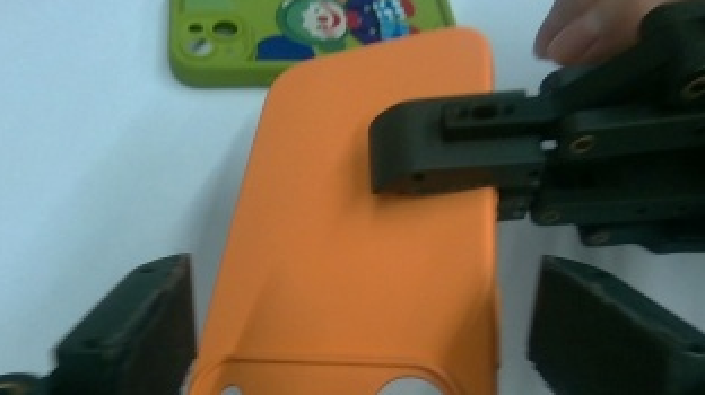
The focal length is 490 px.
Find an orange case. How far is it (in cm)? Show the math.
Location: (355, 299)
Opposite edges: (218, 277), (493, 277)
Size in the image = 493 - 218 = 275 px
Actual size ≈ 6.0 cm
Depth = focal length * actual size / size in the image = 490 * 6.0 / 275 = 10.7 cm
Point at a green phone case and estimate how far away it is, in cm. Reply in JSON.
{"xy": [249, 28], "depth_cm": 24.4}
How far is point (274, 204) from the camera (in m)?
0.118
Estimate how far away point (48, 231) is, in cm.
19.2
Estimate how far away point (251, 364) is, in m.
0.098
